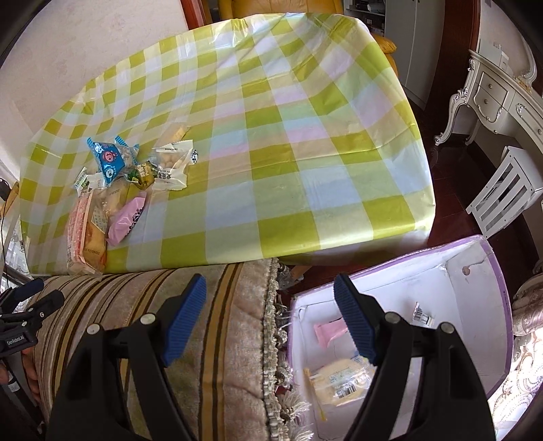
**Question:** Where along the depth axis is the point at (x=417, y=312), counting from the camera?
**Answer:** Approximately 24cm.

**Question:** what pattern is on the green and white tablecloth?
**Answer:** checked plaid

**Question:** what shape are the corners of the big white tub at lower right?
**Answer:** The tub's corners are rounded.

**Question:** From where this photo was taken, how far away is the pink pack at (x=326, y=332)?
**Answer:** Approximately 25cm.

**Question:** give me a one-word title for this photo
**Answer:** Snacks

**Question:** Range to the point at (x=339, y=380)?
**Answer:** Approximately 20cm.

